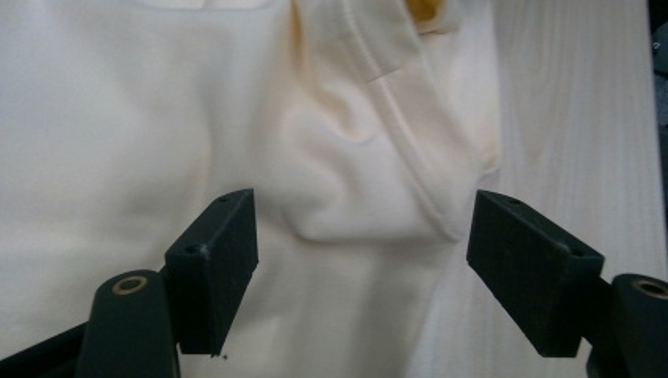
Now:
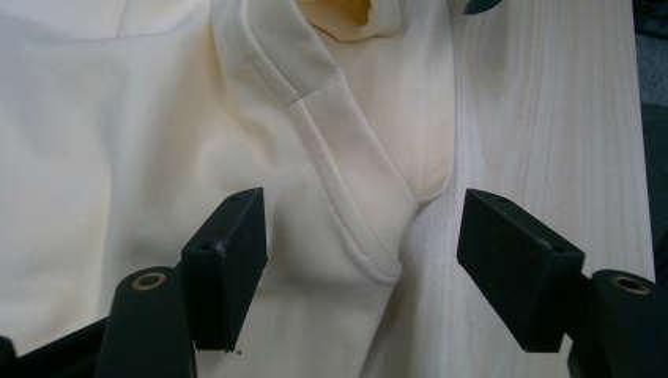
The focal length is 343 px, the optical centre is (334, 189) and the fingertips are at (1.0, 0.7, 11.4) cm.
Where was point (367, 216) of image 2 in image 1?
[443, 180]
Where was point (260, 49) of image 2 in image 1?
[355, 28]
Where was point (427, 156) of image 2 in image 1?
[478, 139]
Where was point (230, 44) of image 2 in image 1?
[325, 23]
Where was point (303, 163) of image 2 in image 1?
[380, 133]
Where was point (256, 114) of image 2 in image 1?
[336, 88]
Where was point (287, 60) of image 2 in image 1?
[377, 40]
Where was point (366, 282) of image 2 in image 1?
[436, 239]
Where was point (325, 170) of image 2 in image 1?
[402, 140]
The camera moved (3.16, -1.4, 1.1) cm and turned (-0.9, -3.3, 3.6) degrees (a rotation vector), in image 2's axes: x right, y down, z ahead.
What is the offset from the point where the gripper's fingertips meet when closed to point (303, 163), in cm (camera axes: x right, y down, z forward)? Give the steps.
Match in image 1: (380, 133)
Lens distortion: small
With the camera's turn undone = (380, 133) rotated by (0.9, 3.3, -3.6) degrees = (397, 123)
Parallax in x = 397 − 303 = 94 px
Pixels from centre = 397 − 334 = 63 px
Depth = (focal length × move right − pixels from centre × move ahead) / parallax = (343 × 3.16 − 63 × 1.1) / 94 = (1083.88 − 69.3) / 94 = 1014.58 / 94 = 10.8 cm
Right of the camera = (x − centre x) × depth / focal length = (303 − 334) × 10.8 / 343 = -1.0 cm
Down from the camera = (y − centre y) × depth / focal length = (163 − 189) × 10.8 / 343 = -0.8 cm
From the fingertips = (right, down, depth) − fingertips = (-1.0, -0.8, 10.8) − (1.0, 0.7, 11.4) = (-2.0, -1.5, -0.6) cm
Between the fingers? maybe
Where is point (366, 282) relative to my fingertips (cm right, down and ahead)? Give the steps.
Match in image 1: (436, 239)
Lens distortion: small
With the camera's turn undone = (436, 239) rotated by (0.9, 3.3, -3.6) degrees = (461, 227)
Parallax in x = 461 − 366 = 95 px
Pixels from centre = 461 − 334 = 127 px
Depth = (focal length × move right − pixels from centre × move ahead) / parallax = (343 × 3.16 − 127 × 1.1) / 95 = (1083.88 − 139.7) / 95 = 944.18 / 95 = 9.9 cm
Right of the camera = (x − centre x) × depth / focal length = (366 − 334) × 9.9 / 343 = 0.9 cm
Down from the camera = (y − centre y) × depth / focal length = (282 − 189) × 9.9 / 343 = 2.7 cm
From the fingertips = (right, down, depth) − fingertips = (0.9, 2.7, 9.9) − (1.0, 0.7, 11.4) = (-0.1, 2.0, -1.5) cm
Between the fingers? maybe
